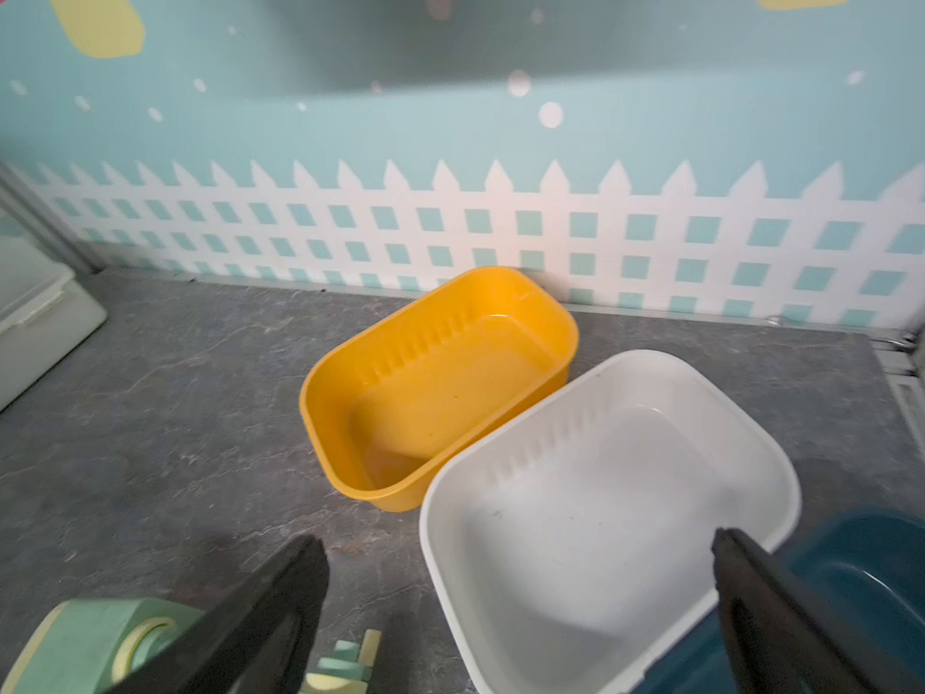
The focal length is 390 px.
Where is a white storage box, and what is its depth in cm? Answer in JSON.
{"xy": [572, 518], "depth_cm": 32.8}
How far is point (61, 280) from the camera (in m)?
0.508
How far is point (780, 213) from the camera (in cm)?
38.6
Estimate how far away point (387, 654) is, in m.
0.285
